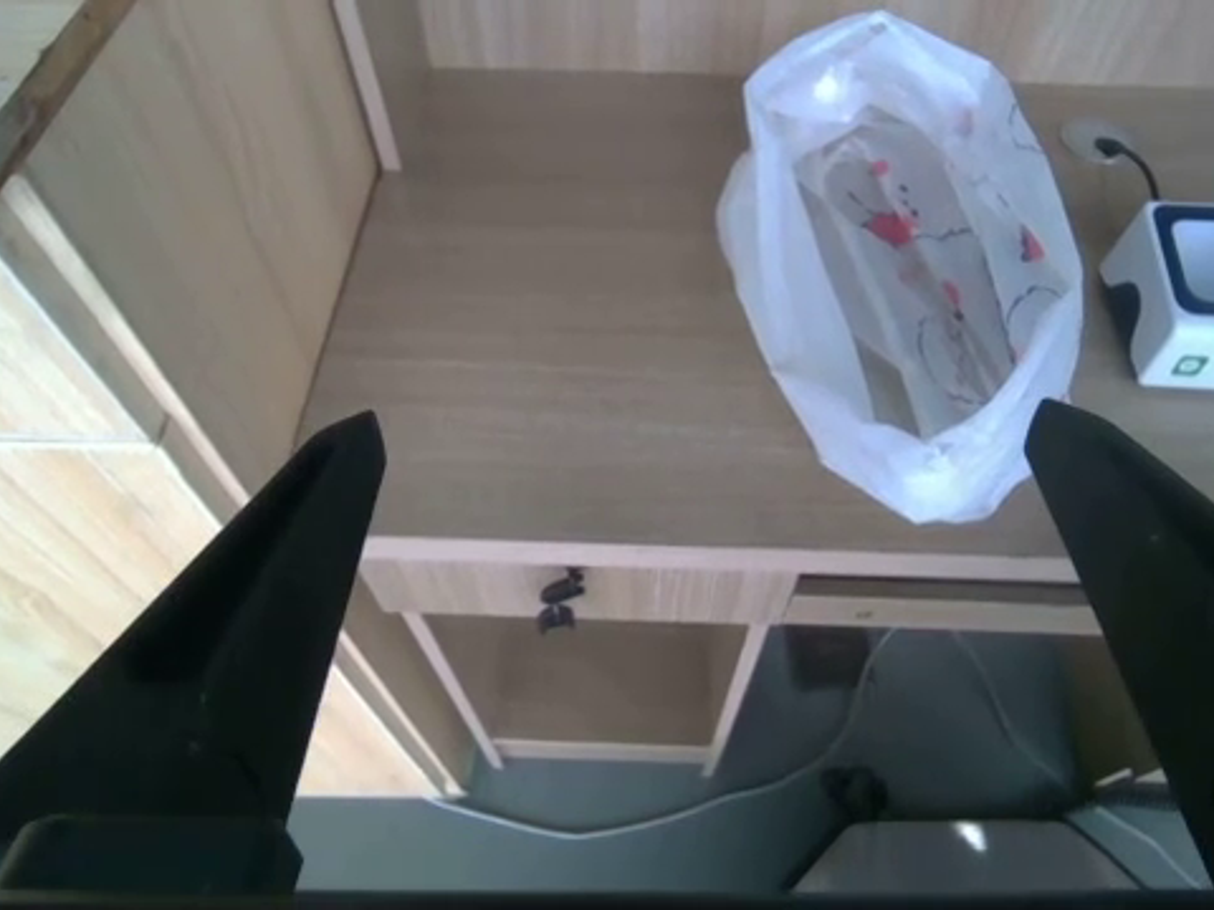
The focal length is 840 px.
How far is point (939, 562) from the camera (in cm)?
48.1
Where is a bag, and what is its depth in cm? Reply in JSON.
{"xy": [896, 241], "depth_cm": 59.9}
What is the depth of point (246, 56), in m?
0.440
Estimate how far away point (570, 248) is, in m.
0.615
